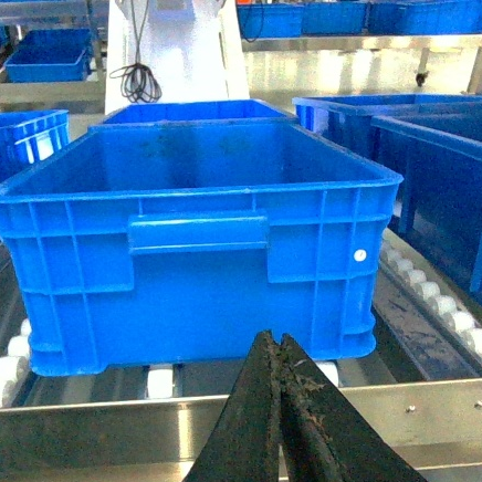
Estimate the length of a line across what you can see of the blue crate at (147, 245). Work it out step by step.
Real span ≈ 29.2 cm
Edge pixels: (11, 254), (382, 232)
Apparent span = √((382 - 11)² + (254 - 232)²) = 372 px
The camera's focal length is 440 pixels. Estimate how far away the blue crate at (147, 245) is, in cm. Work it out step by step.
Depth = focal length · real span / apparent span = 440 · 29.2 / 372 = 34.5 cm
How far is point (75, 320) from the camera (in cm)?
36.9
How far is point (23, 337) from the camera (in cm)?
47.0
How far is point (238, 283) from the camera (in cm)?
36.0
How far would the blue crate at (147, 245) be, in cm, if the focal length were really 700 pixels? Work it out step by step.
Depth = focal length · real span / apparent span = 700 · 29.2 / 372 = 54.9 cm
